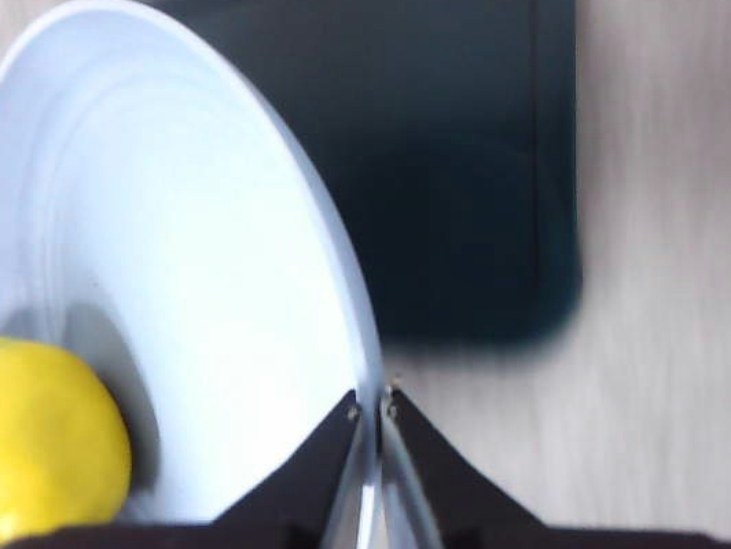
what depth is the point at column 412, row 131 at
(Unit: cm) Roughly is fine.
23 centimeters
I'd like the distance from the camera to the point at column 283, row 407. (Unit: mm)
173 millimeters
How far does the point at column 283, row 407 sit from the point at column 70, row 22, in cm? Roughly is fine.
12 centimeters
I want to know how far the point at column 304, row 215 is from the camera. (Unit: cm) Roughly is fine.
15 centimeters
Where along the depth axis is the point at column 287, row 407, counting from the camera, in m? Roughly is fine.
0.17 meters
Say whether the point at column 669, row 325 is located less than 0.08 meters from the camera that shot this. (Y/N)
N
